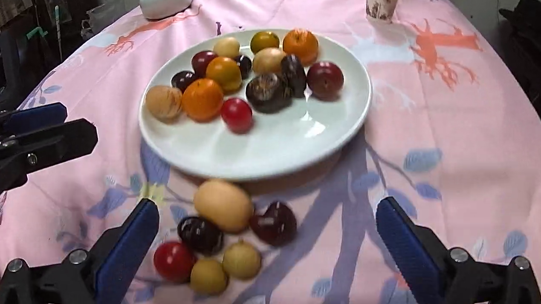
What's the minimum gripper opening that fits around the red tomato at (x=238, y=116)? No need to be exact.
3 cm.
